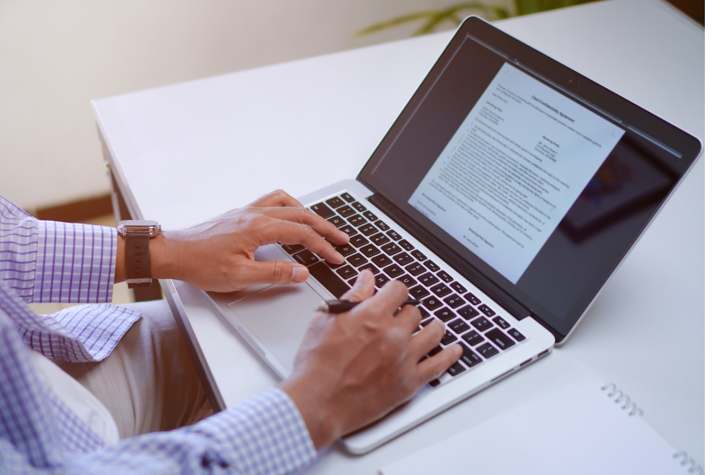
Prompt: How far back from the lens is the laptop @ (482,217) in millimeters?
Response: Looks like 747 millimetres.

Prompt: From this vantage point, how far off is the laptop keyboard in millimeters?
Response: Depth: 727 millimetres.

